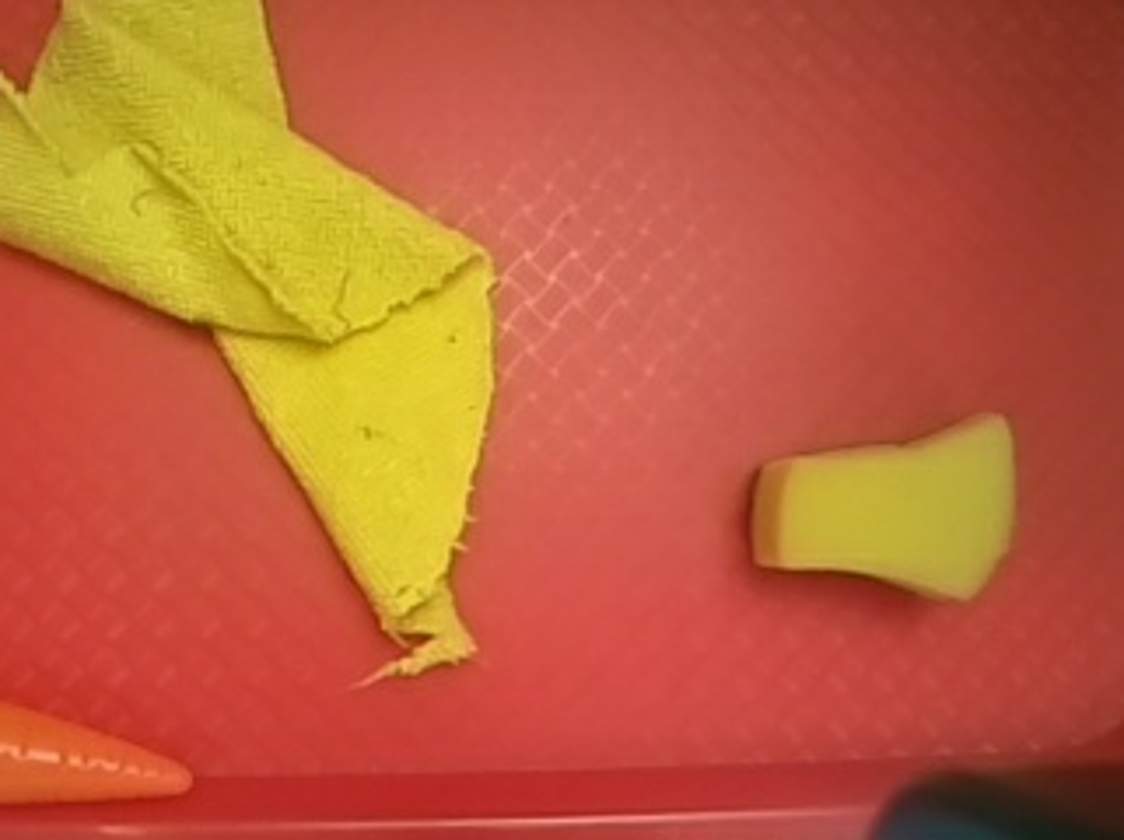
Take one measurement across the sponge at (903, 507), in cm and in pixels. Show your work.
Physical size: about 6.5 cm
Edges: (754, 507), (1013, 507)
Size in the image = 1013 - 754 = 259 px
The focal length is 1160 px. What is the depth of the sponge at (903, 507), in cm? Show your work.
Depth = focal length * physical size / size in the image = 1160 * 6.5 / 259 = 29.1 cm
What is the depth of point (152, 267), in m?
0.289
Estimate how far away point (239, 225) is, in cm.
29.1
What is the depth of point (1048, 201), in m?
0.301
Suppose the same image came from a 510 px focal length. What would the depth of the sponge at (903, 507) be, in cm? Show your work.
Depth = focal length * physical size / size in the image = 510 * 6.5 / 259 = 12.8 cm
